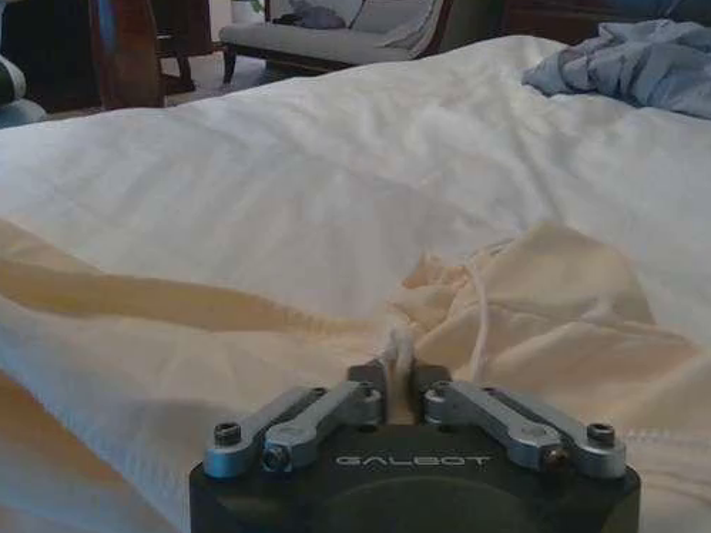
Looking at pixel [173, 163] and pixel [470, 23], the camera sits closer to pixel [173, 163].
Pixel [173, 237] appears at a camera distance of 0.40 m.
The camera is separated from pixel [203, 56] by 4.80 m.
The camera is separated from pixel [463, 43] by 3.06 m.
